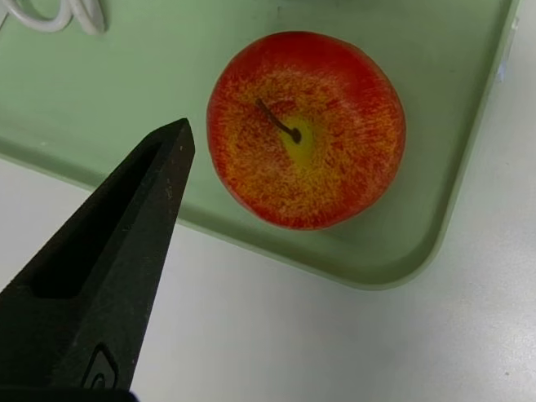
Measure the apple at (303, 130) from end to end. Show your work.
Actual size ≈ 7.4 cm
Endpoints: (207, 130), (405, 130)
Apparent size = 405 - 207 = 198 px
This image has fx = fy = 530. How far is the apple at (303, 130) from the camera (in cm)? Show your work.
Distance = focal length * actual size / apparent size = 530 * 7.4 / 198 = 19.8 cm
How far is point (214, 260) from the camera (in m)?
0.27
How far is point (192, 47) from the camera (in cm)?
27.1
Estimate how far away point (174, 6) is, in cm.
27.2
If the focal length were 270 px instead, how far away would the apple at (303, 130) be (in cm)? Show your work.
Distance = focal length * actual size / apparent size = 270 * 7.4 / 198 = 10.1 cm
